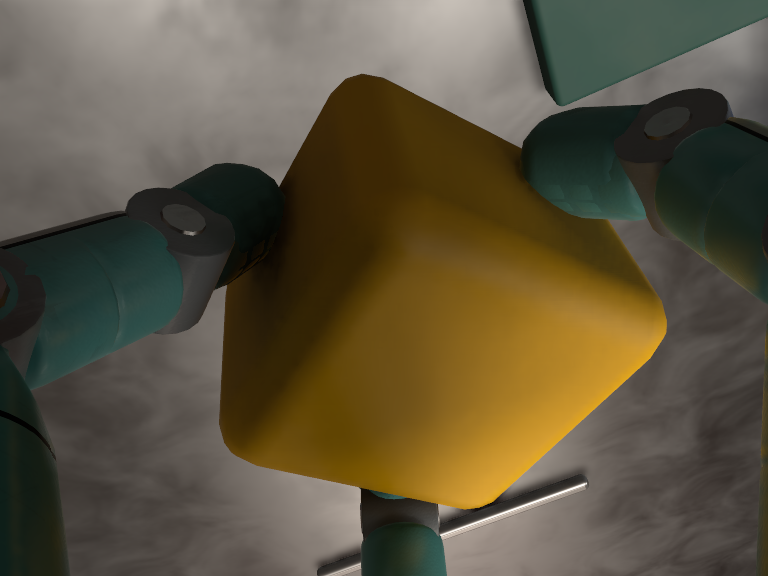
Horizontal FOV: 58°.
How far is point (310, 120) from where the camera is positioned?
0.281 meters

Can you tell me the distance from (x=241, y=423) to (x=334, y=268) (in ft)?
0.112

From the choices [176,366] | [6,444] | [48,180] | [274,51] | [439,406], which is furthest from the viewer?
[176,366]

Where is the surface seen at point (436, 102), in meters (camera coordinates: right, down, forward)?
(0.022, -0.077, 0.285)

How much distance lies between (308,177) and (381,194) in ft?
0.087

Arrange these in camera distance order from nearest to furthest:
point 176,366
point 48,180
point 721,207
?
point 721,207 → point 48,180 → point 176,366

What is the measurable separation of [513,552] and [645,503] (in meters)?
0.115

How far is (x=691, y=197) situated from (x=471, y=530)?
0.494 meters

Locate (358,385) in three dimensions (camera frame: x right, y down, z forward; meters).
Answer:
(-0.004, 0.015, 0.105)

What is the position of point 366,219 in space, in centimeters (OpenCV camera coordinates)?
(-0.2, -0.9, 9.1)

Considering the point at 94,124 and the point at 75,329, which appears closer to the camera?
the point at 75,329

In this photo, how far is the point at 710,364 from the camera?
17.39 inches

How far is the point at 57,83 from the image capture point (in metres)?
0.254

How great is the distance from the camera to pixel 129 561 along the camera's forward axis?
0.486 metres

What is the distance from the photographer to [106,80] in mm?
256

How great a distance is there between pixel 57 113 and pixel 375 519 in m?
0.204

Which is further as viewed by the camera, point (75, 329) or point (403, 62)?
point (403, 62)

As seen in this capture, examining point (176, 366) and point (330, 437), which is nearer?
point (330, 437)

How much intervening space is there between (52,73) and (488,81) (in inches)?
6.58

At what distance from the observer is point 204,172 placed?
117 millimetres

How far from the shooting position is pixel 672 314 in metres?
0.402

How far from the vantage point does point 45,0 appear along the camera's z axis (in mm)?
234

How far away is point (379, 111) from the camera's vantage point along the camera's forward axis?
10.8cm
